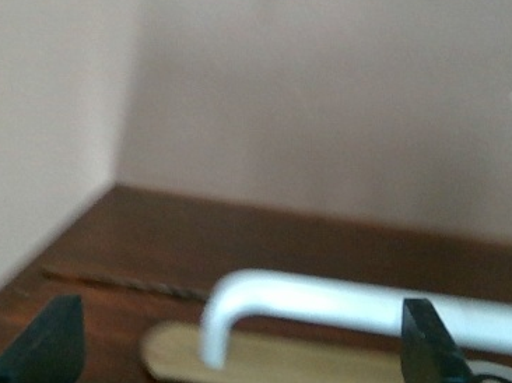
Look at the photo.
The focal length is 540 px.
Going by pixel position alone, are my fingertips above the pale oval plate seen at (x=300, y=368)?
Yes.
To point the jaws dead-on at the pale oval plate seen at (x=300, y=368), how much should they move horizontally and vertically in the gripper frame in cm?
Right 1.9 centimeters, down 3.0 centimeters.
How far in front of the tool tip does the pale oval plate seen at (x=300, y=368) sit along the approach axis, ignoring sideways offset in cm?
About 2.9 centimeters.
